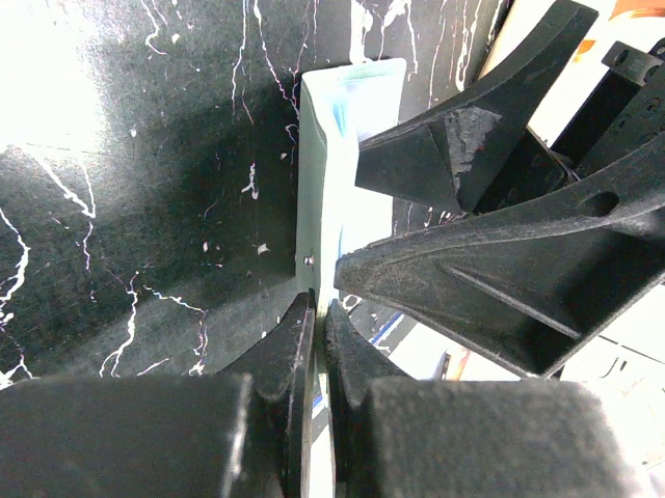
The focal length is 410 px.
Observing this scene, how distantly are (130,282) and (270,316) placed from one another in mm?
90

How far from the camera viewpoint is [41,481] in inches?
1.15

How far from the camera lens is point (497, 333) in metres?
0.14

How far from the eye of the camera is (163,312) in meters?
0.15

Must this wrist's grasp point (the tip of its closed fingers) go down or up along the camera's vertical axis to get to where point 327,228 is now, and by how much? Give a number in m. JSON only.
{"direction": "up", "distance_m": 0.026}

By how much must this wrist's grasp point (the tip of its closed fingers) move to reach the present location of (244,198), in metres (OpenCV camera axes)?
(-0.030, -0.040, 0.014)

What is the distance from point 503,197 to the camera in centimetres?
18.9

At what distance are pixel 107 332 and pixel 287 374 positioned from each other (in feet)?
0.29

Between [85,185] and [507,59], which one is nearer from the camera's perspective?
[85,185]

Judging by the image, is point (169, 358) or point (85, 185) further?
point (169, 358)

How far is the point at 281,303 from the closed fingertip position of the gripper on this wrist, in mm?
72

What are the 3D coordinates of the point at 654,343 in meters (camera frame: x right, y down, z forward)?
(0.556, 0.156, 0.679)

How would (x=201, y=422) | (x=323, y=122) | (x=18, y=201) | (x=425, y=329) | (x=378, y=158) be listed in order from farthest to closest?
(x=425, y=329) > (x=378, y=158) > (x=323, y=122) > (x=18, y=201) > (x=201, y=422)

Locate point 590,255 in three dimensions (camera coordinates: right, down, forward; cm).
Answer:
(8.2, 0.1, 12.5)

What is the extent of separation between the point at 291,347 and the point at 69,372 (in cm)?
8.4

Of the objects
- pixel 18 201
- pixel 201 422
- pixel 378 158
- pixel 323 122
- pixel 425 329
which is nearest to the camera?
pixel 201 422

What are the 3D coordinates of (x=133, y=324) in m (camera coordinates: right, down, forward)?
(-0.068, 0.026, 0.143)

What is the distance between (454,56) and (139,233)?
238 millimetres

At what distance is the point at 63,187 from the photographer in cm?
10.7

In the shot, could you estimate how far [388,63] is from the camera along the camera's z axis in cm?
20.6

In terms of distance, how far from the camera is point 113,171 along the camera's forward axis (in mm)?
116

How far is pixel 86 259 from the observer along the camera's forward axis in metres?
0.12

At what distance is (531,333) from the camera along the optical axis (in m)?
0.14

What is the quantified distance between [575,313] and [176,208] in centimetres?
13.6

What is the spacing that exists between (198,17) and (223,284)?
0.328 feet

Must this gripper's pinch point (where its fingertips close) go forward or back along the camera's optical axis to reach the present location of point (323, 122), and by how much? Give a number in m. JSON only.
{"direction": "back", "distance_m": 0.021}

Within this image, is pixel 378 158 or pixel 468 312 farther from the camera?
pixel 378 158
